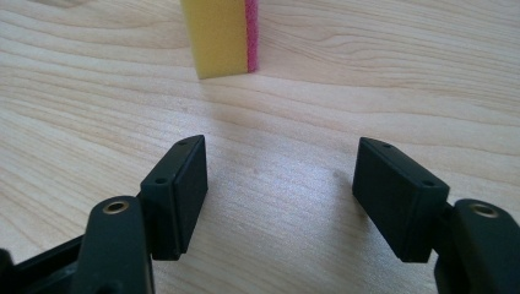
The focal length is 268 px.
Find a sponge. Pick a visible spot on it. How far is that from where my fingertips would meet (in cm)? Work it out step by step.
Where the fingertips would meet: pixel (280, 162), depth ≈ 11.2 cm
Sponge: pixel (222, 38), depth ≈ 11.6 cm
Forward = object depth - fingertip depth = 11.6 - 11.2 = 0.4 cm
Right of the fingertips ≈ -2.5 cm
Down from the fingertips ≈ -5.4 cm
Distance = sqrt(forward^2 + right^2 + down^2) = sqrt(0.4^2 + (-2.5)^2 + (-5.4)^2) = 6.0 cm
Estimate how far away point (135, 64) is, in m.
0.141
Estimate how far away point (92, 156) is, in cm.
11.5
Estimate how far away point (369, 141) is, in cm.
8.8
